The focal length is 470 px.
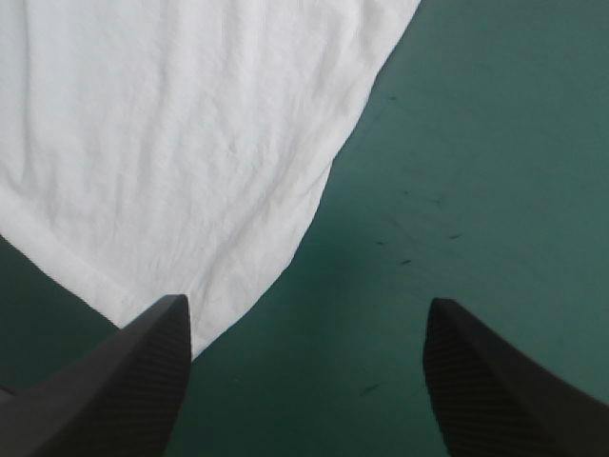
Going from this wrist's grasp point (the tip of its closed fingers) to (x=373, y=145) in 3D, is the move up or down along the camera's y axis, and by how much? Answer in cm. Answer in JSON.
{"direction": "up", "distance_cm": 6.9}

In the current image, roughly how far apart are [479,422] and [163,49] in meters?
0.260

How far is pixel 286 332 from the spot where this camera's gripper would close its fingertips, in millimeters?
164

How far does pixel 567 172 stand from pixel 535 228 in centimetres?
3.8

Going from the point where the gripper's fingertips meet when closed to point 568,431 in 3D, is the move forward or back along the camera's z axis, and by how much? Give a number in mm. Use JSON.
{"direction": "back", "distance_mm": 56}

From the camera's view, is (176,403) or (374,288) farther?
(374,288)

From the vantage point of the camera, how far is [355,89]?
0.268 m

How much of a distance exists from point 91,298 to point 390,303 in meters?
0.178

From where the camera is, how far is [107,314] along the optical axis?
0.923ft

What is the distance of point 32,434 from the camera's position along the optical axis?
0.062 metres

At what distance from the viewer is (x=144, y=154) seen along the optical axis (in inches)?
10.95

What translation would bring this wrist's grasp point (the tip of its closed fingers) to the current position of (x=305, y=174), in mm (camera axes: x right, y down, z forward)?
(0, -51, 151)

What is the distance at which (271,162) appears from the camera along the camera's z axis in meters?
0.275

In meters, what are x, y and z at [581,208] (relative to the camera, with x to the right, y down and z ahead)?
(0.164, 0.002, 0.280)

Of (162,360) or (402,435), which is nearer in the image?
(162,360)

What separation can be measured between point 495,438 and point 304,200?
198 mm

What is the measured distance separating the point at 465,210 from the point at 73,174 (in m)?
0.234

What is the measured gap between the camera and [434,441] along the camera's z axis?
28.0cm

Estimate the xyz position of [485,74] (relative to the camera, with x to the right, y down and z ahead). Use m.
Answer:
(0.108, -0.078, 0.281)

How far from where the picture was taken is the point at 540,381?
3.22 inches

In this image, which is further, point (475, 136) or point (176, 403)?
point (475, 136)

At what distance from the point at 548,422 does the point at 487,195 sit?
0.227 m

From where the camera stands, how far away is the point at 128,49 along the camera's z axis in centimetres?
28.1

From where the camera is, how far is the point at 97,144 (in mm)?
280

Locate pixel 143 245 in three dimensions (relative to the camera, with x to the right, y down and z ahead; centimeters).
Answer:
(-9.5, 2.3, 28.0)
